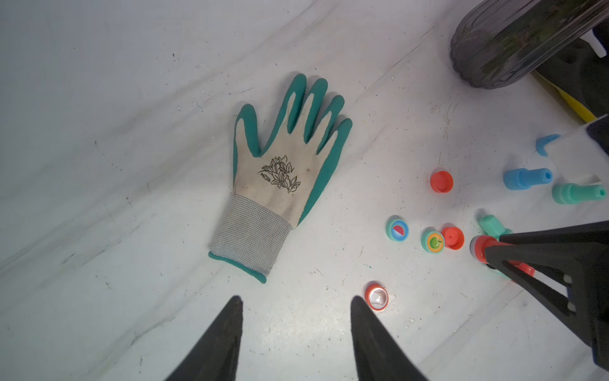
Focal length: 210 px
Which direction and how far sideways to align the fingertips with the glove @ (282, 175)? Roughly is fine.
left: 0.02 meters
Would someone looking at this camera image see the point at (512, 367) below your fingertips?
yes
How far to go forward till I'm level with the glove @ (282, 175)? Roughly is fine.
about 0.17 meters
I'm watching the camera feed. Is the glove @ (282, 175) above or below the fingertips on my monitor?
above
